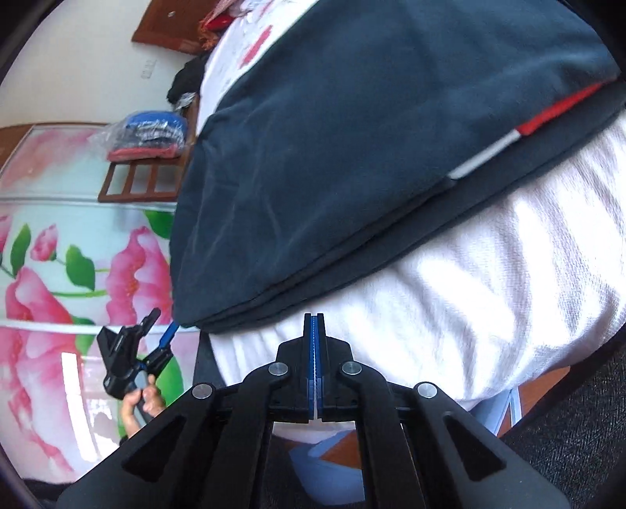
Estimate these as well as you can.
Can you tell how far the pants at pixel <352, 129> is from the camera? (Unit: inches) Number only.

4.5

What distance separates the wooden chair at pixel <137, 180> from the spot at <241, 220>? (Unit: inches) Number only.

48.7

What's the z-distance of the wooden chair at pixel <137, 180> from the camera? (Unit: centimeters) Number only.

98.1

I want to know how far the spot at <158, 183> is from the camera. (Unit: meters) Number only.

1.037

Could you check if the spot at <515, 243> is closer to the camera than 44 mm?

No.

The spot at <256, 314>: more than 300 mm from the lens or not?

No.

